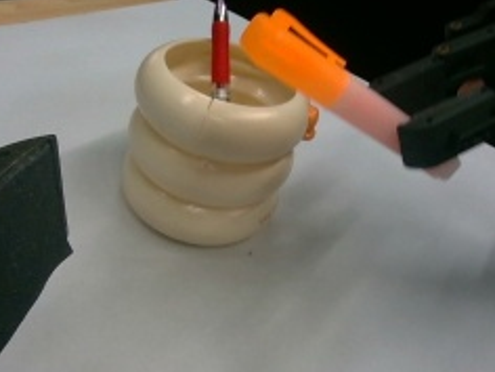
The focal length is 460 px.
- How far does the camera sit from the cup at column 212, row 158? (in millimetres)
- approx. 238 millimetres
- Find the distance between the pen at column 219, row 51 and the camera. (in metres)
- approx. 0.282 metres
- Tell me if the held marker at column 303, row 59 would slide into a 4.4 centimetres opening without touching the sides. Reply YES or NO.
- YES
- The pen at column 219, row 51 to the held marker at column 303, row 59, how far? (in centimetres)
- approx. 12.9 centimetres
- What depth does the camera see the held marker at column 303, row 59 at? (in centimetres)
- approx. 16.0 centimetres
